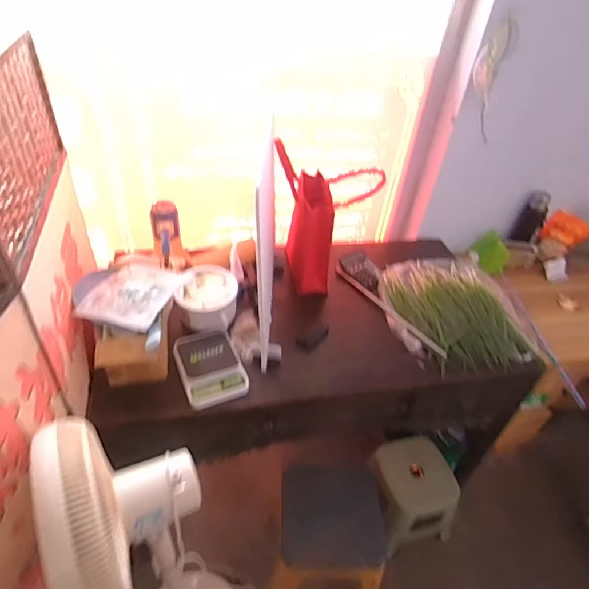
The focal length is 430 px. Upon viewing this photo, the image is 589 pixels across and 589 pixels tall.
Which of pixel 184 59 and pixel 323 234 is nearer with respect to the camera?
pixel 323 234

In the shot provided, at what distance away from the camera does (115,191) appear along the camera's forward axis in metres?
1.462

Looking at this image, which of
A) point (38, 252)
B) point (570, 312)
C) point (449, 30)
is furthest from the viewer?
point (570, 312)

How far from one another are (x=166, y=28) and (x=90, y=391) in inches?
43.11

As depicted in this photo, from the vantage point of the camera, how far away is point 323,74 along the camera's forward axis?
1.539m

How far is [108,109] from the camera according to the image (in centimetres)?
130.0

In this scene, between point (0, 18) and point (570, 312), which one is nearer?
point (0, 18)

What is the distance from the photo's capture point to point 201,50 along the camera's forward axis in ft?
4.591

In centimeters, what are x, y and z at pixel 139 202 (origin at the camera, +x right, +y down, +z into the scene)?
(-53.4, -31.9, 147.7)

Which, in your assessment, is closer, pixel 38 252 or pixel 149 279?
pixel 38 252

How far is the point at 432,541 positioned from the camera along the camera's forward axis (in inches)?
60.10

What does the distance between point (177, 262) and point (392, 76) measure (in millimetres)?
960

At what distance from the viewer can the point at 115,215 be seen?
150.4 centimetres

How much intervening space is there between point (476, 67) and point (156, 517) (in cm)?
141.1

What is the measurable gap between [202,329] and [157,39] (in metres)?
0.904

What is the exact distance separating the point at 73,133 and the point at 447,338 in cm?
128.9

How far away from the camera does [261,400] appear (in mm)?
1061

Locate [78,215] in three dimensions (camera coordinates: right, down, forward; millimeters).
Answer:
(-525, -193, 1041)

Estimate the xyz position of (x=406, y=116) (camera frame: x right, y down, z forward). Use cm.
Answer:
(37.6, -59.6, 143.2)

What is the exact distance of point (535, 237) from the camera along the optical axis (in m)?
1.671

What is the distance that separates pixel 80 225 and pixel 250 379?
56.7cm

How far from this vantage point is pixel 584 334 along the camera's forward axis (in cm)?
145.2

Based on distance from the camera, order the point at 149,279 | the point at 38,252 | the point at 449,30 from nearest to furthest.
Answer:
the point at 38,252 < the point at 149,279 < the point at 449,30
